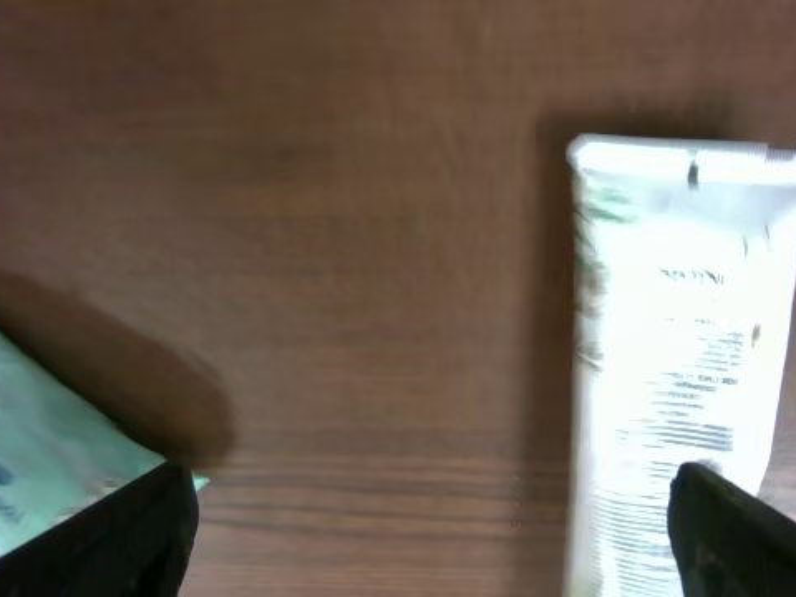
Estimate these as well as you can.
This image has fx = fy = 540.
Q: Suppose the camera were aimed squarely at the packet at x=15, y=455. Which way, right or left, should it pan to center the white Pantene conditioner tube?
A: right
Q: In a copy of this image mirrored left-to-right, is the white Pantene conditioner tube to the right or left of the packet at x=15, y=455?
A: left
